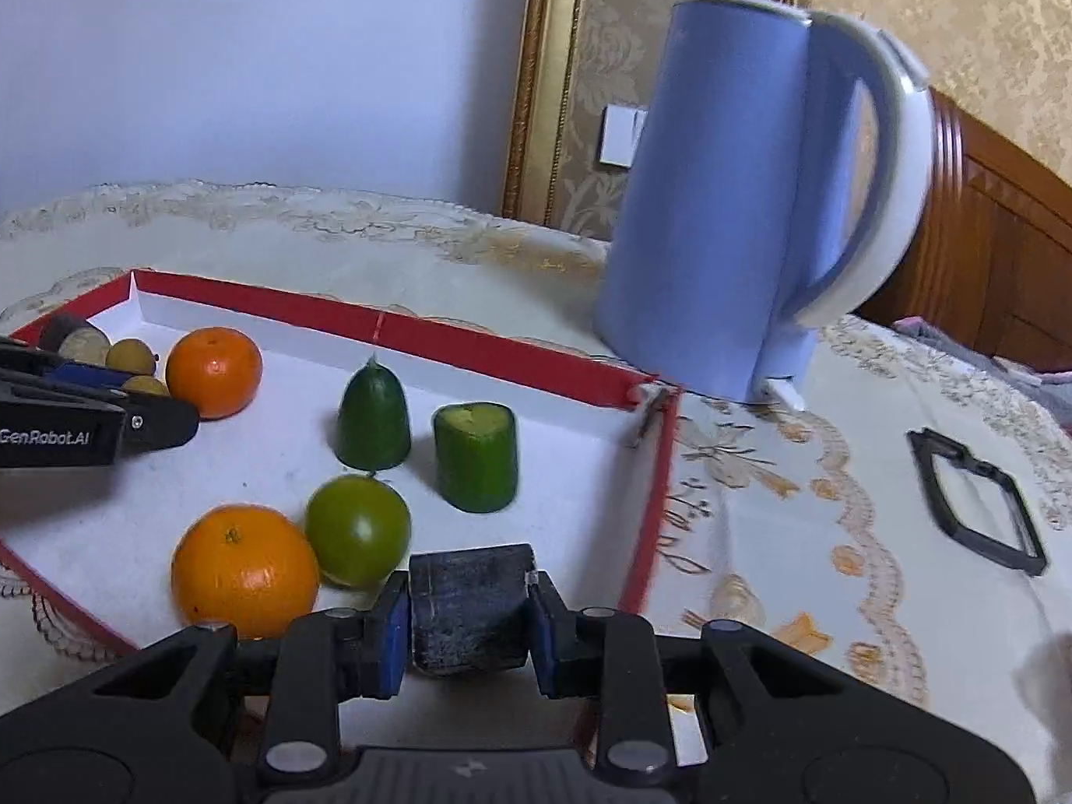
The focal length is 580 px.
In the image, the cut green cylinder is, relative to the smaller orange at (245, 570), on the right.
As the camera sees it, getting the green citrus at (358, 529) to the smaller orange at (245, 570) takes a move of 26 mm left, 8 mm down and 24 mm back.
